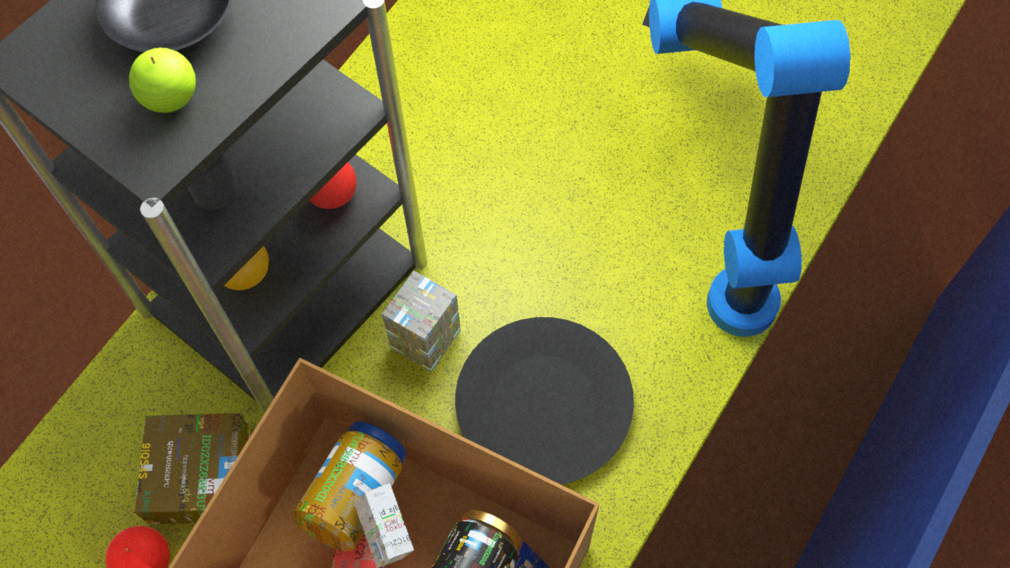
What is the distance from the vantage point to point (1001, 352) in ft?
4.70

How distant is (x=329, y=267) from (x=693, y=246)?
0.56 m

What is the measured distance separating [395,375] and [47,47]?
673mm

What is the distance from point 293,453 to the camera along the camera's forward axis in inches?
59.92

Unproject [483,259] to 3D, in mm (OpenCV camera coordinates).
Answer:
(-31, -37, 1703)

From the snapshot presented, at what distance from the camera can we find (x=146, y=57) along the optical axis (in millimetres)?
1071

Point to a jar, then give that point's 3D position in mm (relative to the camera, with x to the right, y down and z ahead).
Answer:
[346,482], at (-188, 236, 1378)

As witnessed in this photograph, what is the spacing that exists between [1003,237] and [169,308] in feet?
4.78

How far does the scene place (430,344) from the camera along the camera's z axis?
5.087 ft

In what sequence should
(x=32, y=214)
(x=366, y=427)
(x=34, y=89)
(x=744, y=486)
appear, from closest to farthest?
(x=34, y=89) → (x=366, y=427) → (x=744, y=486) → (x=32, y=214)

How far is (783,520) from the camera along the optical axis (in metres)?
2.47

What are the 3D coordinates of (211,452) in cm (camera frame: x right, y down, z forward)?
(-38.4, 22.1, 151.7)

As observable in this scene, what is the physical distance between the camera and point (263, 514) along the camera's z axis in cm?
151.2

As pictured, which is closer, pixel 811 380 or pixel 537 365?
pixel 537 365

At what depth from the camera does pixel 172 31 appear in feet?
3.76

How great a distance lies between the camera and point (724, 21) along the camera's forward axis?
1.39 meters

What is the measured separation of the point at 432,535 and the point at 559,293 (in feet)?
1.29

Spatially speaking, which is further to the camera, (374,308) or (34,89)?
(374,308)
